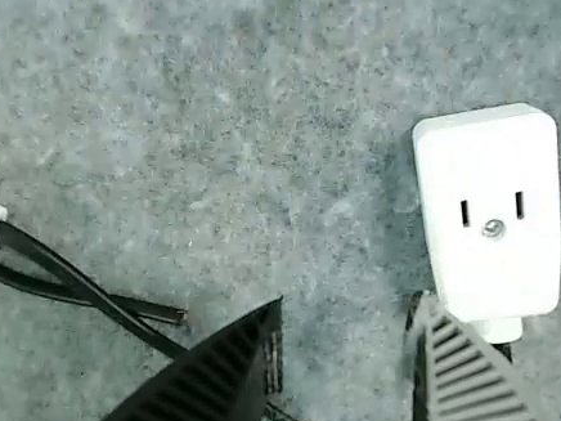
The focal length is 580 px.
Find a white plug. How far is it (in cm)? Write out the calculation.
Position in the image: (488, 161)
Edges: (426, 233), (560, 216)
Apparent span = sqrt((560 - 426)**2 + (233 - 216)**2) = 135 px
Real span ~ 2.9 cm
Distance = focal length * real span / apparent span = 580 * 2.9 / 135 = 12.5 cm
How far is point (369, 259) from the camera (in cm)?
15.7
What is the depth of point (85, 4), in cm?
14.1
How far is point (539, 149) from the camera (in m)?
0.124
